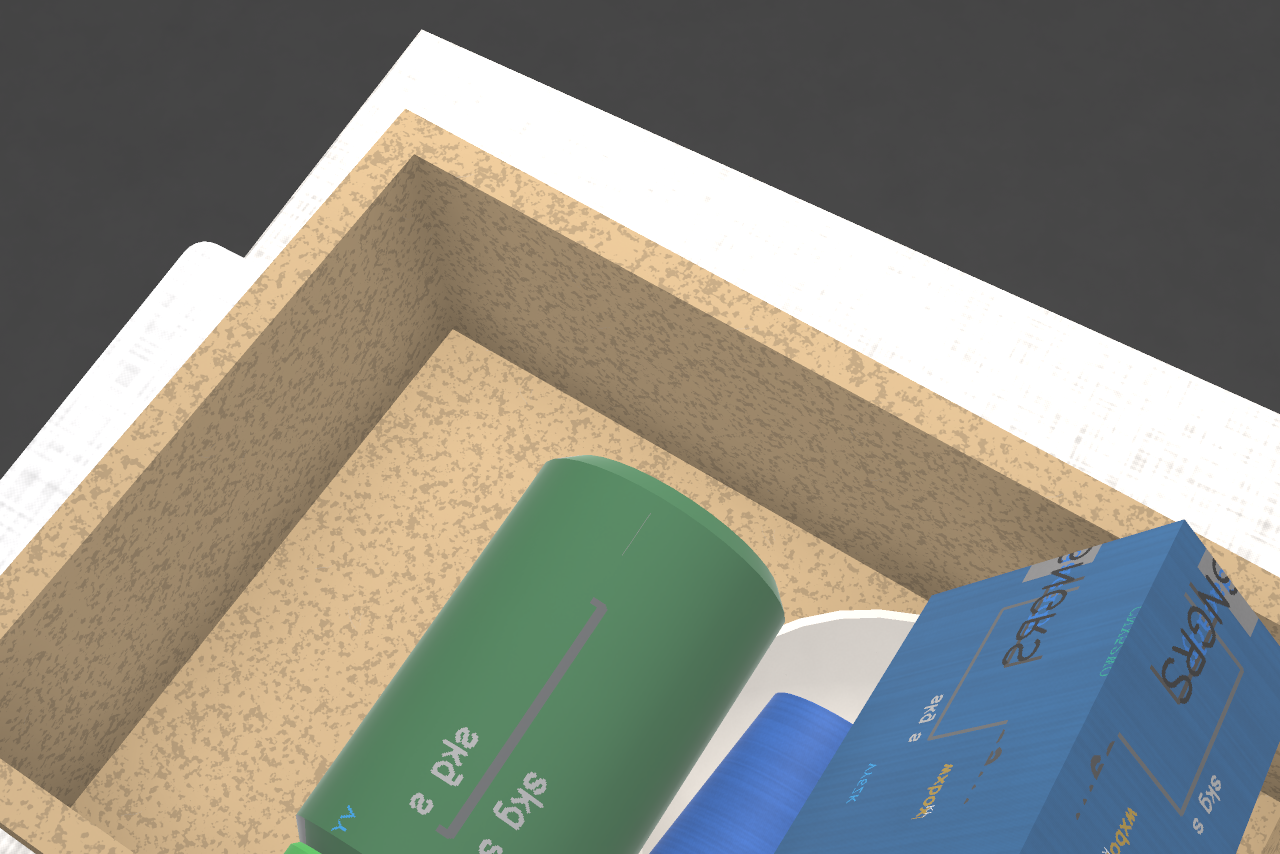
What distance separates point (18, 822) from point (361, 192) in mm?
226

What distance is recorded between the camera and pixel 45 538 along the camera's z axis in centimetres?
54.2

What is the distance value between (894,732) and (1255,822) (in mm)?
187

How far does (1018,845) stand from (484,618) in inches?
6.08

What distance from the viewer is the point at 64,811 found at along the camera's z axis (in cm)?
50.3

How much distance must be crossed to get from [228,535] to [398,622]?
70 mm

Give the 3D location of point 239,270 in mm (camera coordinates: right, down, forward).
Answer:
(-162, -63, 725)

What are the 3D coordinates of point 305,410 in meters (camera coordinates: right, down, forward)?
(-0.117, -0.006, 0.629)

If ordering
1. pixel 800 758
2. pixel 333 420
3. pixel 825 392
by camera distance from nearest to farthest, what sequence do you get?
pixel 800 758, pixel 825 392, pixel 333 420

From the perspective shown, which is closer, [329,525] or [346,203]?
[346,203]

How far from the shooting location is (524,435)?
27.00 inches

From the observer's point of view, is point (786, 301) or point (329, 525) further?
point (786, 301)

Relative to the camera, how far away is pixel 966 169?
185.1 centimetres

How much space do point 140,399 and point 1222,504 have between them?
41.5 centimetres

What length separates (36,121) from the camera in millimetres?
1902

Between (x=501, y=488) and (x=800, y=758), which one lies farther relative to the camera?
(x=501, y=488)

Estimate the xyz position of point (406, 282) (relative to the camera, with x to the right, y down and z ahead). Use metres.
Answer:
(-0.085, -0.052, 0.649)

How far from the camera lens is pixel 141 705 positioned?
0.632 meters

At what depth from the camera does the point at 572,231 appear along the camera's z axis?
1.930ft

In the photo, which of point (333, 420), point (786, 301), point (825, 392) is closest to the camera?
point (825, 392)

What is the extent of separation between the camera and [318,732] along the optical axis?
63.4 cm

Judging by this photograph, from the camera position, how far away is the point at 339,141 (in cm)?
75.4

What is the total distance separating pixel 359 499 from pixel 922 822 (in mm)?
295
